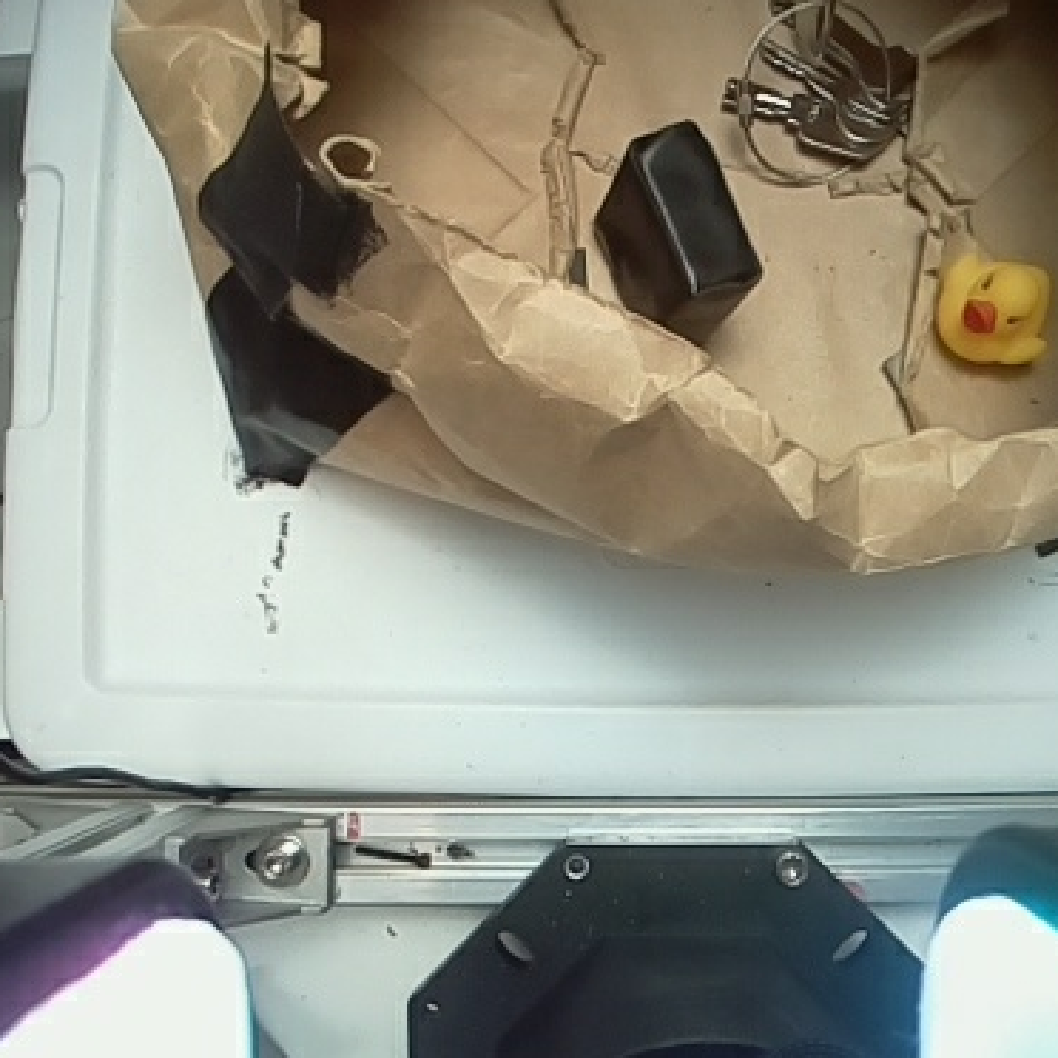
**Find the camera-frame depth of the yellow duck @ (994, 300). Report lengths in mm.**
Roughly 258 mm.

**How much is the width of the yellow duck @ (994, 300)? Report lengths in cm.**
2.9 cm

